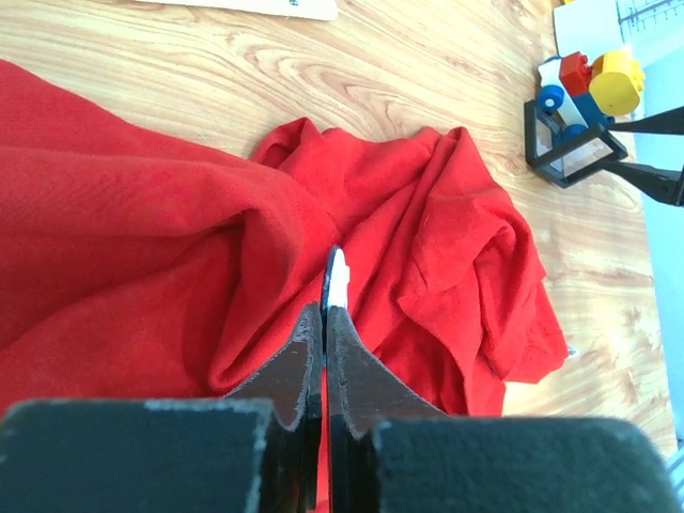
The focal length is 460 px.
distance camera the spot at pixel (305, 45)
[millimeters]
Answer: Looks like 294 mm.
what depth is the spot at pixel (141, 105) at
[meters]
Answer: Approximately 0.218 m.
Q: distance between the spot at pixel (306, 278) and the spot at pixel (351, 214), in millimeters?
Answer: 62 mm or so.
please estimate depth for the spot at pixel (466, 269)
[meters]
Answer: That's 0.270 m.
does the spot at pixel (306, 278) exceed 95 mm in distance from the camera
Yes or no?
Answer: Yes
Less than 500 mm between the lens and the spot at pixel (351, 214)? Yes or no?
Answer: Yes
